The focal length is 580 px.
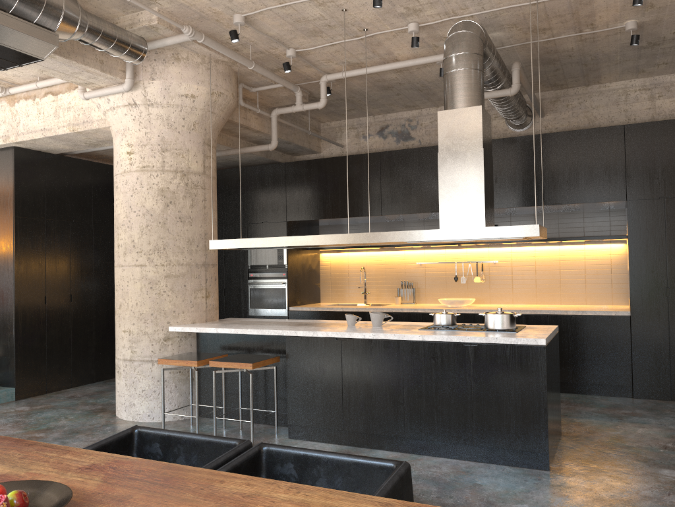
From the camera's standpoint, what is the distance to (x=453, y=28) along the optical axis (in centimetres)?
503

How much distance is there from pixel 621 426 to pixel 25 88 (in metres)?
7.04

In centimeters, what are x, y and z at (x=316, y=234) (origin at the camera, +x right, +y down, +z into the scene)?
(-34, -30, 916)

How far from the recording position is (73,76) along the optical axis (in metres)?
5.46

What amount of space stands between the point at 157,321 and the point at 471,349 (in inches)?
124

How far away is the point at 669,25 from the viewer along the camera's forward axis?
18.7ft

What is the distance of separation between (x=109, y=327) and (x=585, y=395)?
6.23 metres

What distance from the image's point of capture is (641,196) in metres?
6.41

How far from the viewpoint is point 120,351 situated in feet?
19.6

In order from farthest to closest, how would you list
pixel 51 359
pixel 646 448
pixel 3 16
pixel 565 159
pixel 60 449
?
1. pixel 51 359
2. pixel 565 159
3. pixel 646 448
4. pixel 3 16
5. pixel 60 449

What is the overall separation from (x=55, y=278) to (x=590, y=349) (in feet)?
21.5

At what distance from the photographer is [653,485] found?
3.90 meters

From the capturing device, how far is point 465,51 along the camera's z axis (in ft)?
15.9

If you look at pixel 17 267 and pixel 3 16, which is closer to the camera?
pixel 3 16

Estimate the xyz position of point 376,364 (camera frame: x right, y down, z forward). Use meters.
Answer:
(0.32, 0.90, 4.78)

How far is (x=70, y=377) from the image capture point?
7.58 m

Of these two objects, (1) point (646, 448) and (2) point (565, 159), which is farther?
(2) point (565, 159)

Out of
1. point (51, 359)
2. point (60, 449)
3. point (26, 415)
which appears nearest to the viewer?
point (60, 449)

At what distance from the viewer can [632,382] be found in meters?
6.43

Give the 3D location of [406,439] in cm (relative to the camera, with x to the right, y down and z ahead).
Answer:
(55, 148, 467)

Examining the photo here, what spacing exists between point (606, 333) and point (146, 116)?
5.46 meters

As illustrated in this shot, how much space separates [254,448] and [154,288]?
12.1ft

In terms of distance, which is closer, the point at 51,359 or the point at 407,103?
the point at 51,359
